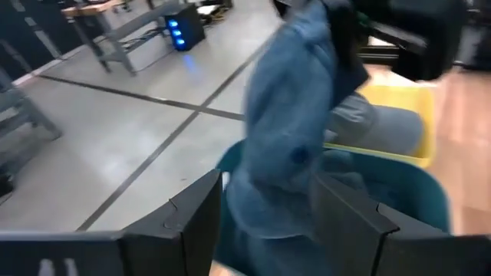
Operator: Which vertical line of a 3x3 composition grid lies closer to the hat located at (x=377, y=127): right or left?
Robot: right
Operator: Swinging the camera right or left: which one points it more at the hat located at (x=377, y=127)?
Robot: right
